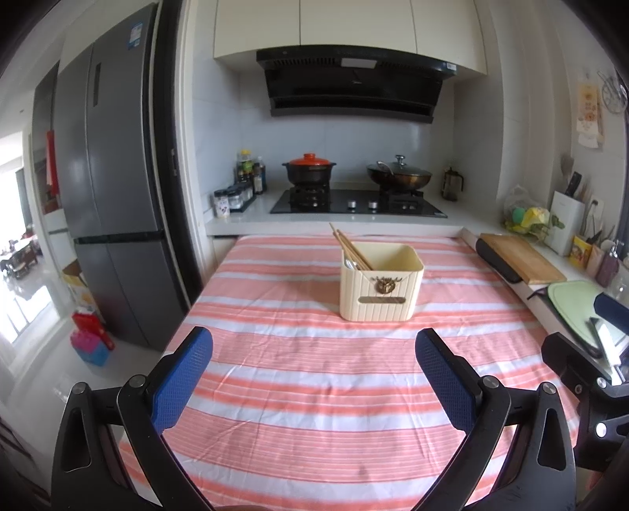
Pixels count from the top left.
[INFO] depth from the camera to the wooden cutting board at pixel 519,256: 56.2 cm
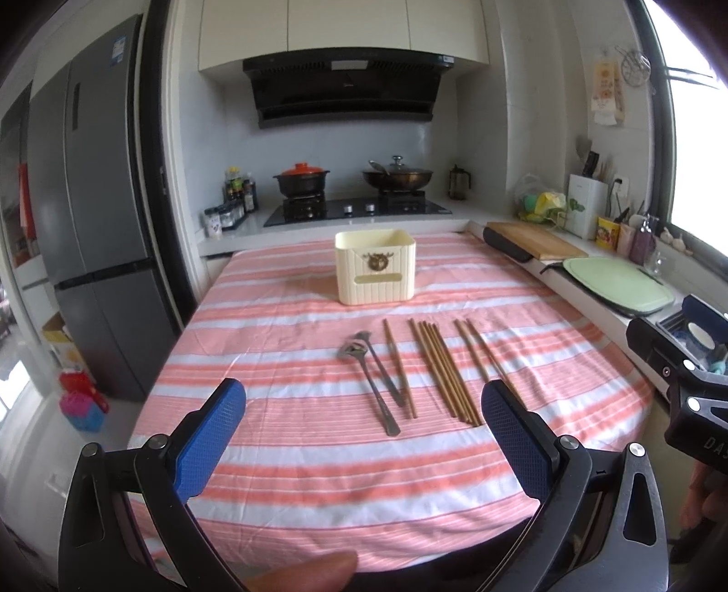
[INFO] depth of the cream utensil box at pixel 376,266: 55.3 cm
